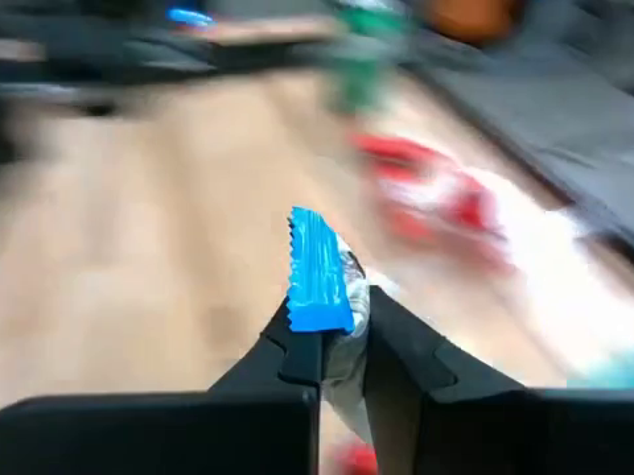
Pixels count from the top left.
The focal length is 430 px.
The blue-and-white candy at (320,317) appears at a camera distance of 8.4 centimetres.
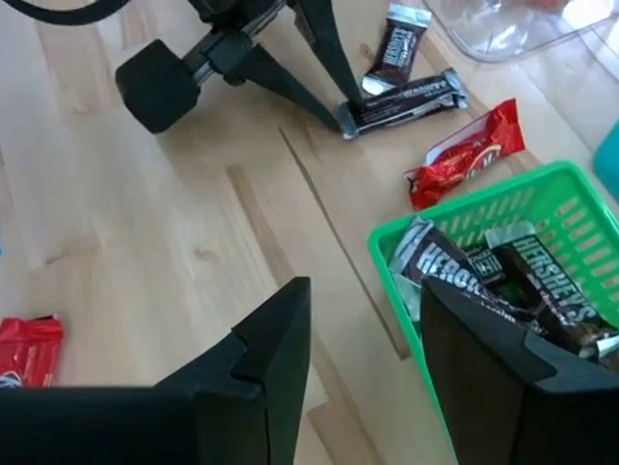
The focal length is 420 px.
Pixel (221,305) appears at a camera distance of 24.5 centimetres.
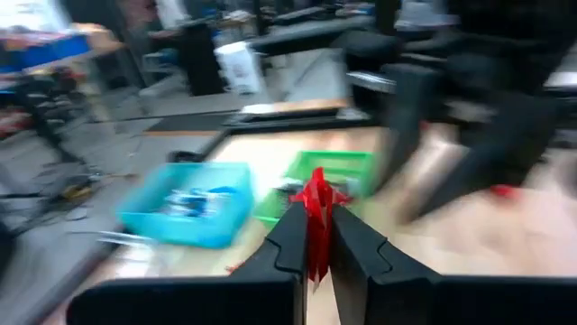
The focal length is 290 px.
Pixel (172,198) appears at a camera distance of 48.9 centimetres.
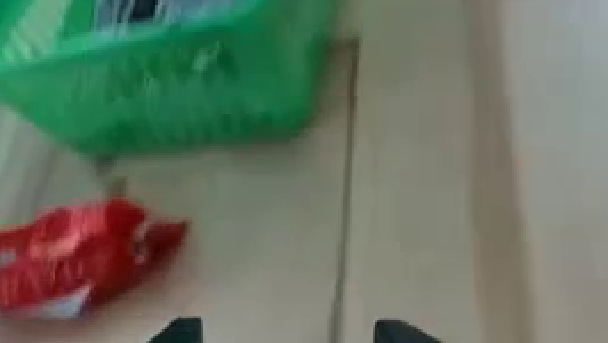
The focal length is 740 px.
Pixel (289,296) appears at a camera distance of 19.2 centimetres.
